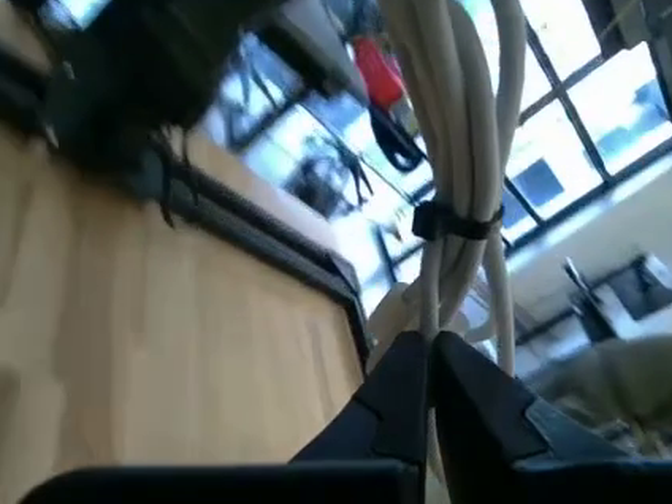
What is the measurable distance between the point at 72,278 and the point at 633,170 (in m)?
4.674

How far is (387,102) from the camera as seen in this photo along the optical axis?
232.1cm

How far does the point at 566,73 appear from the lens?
150.19 inches

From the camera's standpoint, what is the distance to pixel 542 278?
435.9 centimetres

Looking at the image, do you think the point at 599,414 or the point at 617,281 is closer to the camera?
the point at 599,414

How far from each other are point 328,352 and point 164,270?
0.753ft

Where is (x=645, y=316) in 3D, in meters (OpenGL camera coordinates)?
(1.861, -0.385, -2.894)

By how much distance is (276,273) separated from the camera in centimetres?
64.9

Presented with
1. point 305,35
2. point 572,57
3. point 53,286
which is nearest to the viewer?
point 53,286

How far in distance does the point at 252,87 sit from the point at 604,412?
8.113ft

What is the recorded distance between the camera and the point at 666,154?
12.955 feet

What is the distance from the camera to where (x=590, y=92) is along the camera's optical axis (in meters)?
3.891

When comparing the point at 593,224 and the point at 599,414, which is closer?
the point at 599,414

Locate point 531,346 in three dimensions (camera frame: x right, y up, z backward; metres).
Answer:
(1.539, -0.740, -3.878)

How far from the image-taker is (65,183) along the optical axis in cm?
46.5

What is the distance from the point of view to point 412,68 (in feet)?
0.313

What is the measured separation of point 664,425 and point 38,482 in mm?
2595
